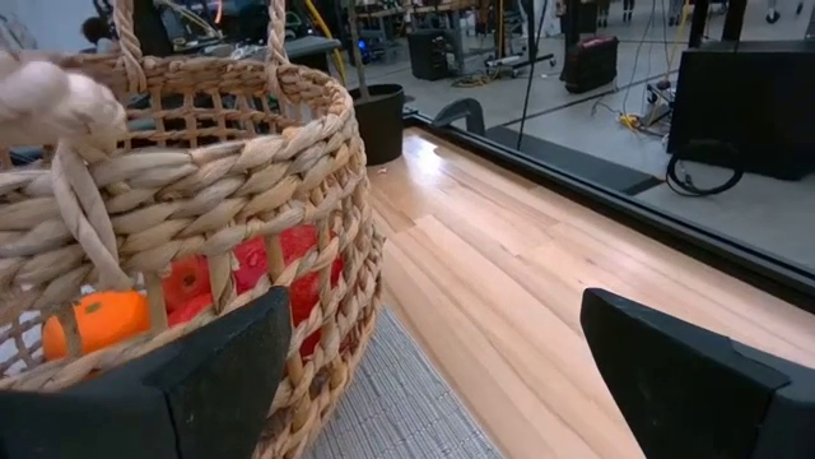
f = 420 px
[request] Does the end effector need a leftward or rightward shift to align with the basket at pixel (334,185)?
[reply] left
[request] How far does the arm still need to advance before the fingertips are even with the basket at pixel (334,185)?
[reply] 70 mm
